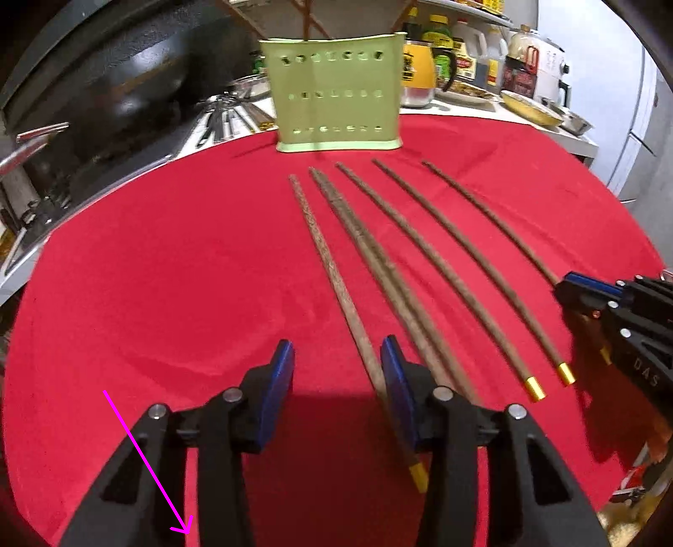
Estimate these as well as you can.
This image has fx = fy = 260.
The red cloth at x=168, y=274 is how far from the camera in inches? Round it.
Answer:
7
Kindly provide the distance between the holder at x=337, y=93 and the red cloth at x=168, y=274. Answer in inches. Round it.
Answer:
9
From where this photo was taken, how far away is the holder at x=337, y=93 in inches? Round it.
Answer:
8
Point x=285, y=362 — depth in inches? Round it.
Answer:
4
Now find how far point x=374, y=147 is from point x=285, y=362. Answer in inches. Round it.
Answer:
9
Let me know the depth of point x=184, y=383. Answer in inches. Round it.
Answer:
5
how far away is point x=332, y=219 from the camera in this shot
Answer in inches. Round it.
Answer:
7
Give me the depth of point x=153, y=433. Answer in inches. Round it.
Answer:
2
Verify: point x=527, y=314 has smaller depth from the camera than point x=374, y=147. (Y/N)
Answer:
Y.
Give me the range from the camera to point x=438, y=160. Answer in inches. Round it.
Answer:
9
